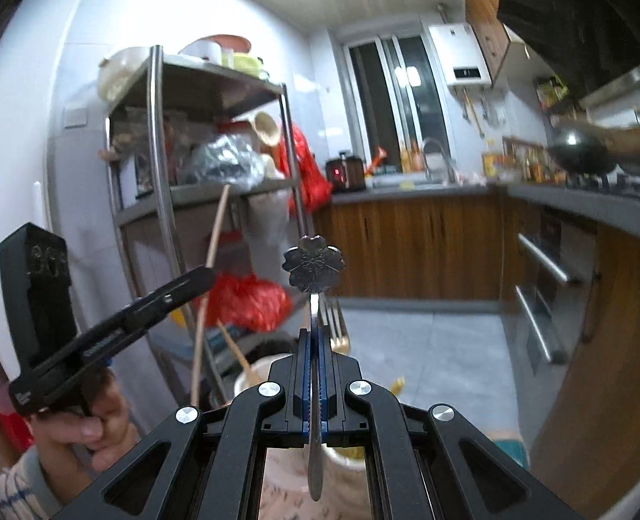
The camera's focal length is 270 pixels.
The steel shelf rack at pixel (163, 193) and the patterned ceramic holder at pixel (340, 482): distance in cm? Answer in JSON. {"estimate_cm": 57.8}
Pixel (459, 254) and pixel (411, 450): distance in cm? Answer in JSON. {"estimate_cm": 156.5}
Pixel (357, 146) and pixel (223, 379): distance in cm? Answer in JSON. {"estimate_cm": 195.7}
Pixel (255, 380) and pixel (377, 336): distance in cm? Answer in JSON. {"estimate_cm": 131.4}
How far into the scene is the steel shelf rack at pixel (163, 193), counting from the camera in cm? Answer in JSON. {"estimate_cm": 48.6}
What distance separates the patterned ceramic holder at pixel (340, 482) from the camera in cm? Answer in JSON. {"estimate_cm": 16.2}
